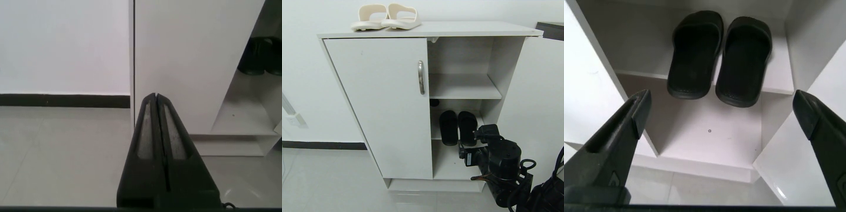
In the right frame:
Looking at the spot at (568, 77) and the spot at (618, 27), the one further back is the spot at (618, 27).
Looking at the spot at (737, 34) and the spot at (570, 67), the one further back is the spot at (737, 34).
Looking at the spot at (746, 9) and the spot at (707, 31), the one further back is the spot at (746, 9).
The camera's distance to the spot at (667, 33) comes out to 37.1 centimetres.
